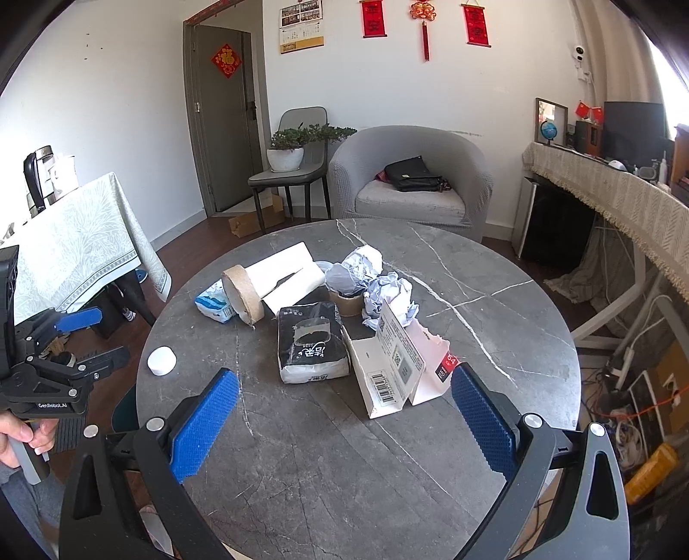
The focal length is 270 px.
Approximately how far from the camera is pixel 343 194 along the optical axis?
1.086m

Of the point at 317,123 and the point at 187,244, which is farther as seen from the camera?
the point at 187,244

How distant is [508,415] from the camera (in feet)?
0.219

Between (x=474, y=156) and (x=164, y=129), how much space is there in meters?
2.263

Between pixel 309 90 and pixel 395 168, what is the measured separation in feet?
2.736

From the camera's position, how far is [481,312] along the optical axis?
0.830ft

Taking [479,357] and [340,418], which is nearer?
[340,418]

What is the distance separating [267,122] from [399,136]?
971 mm

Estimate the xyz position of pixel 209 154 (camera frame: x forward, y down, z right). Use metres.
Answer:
(2.007, -1.279, -1.265)

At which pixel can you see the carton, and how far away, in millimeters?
(387,366), 200 millimeters

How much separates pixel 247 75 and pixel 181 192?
1.509 metres

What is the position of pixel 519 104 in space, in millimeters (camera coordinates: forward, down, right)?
(1009, -1105, 1044)

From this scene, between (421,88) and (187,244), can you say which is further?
(187,244)

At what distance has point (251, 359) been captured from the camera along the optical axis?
22.1 cm

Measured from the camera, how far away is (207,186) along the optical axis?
2.122 m

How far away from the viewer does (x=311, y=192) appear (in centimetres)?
181.9

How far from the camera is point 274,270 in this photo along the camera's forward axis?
257 millimetres

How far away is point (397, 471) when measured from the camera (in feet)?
0.449
